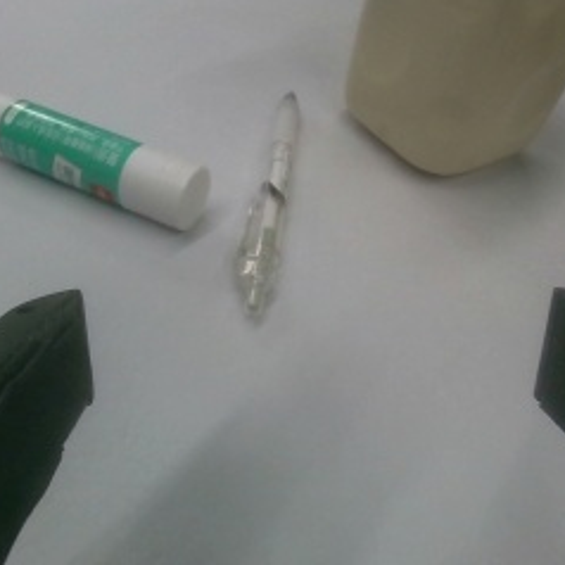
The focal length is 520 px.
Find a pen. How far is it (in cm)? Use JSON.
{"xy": [257, 259], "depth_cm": 18.7}
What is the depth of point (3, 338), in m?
0.074
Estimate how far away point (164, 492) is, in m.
0.135
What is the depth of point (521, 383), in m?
0.173
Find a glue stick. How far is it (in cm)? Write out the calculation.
Pixel: (129, 174)
Edges: (76, 187), (99, 130)
Size in the image = sqrt((99 - 76)^2 + (187 - 130)^2) = 61 px
True size ≈ 2.3 cm
Depth = focal length * true size / size in the image = 520 * 2.3 / 61 = 19.6 cm
